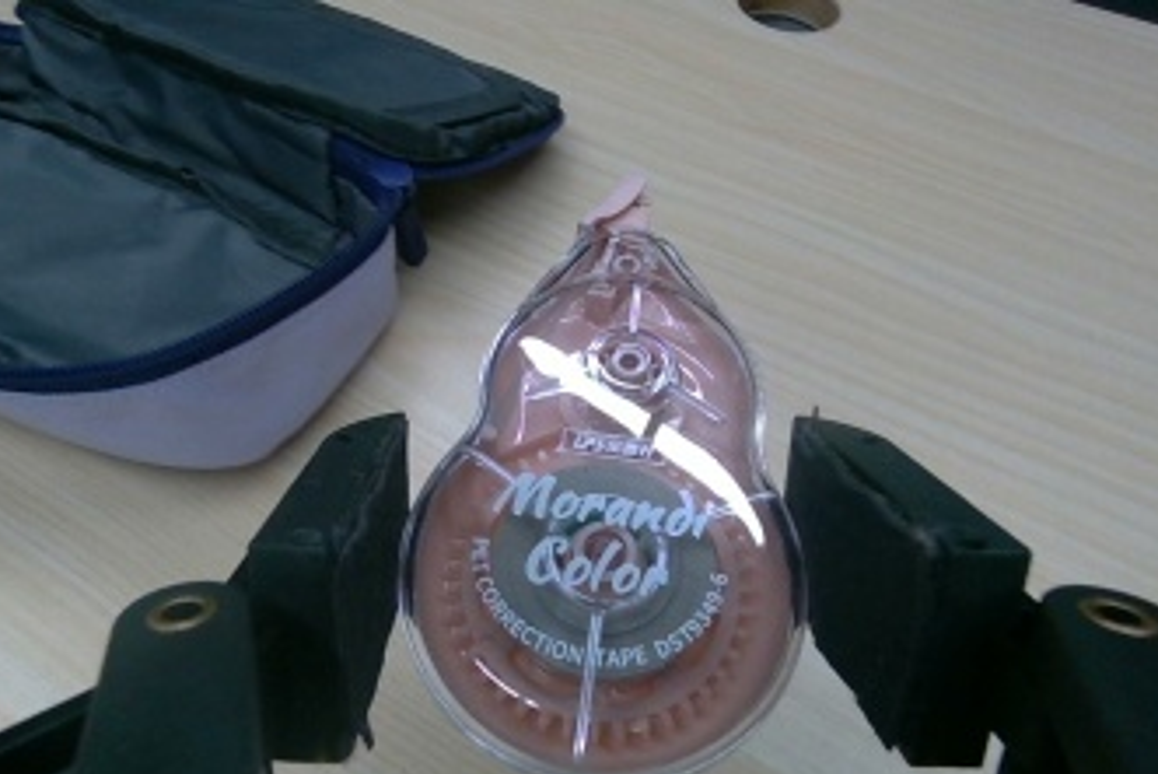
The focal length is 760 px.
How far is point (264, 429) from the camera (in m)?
0.199
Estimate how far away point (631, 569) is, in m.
0.079
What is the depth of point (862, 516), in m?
0.080
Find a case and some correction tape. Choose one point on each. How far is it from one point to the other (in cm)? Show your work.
Case: pixel (103, 183), depth ≈ 26.3 cm
Correction tape: pixel (606, 600), depth ≈ 7.8 cm
Gap across the image ≈ 18.7 cm
Depth gap = 26.3 - 7.8 = 18.5 cm
Distance = √(gap across the image² + depth gap²) = √(18.7² + 18.5²) = 26.3 cm
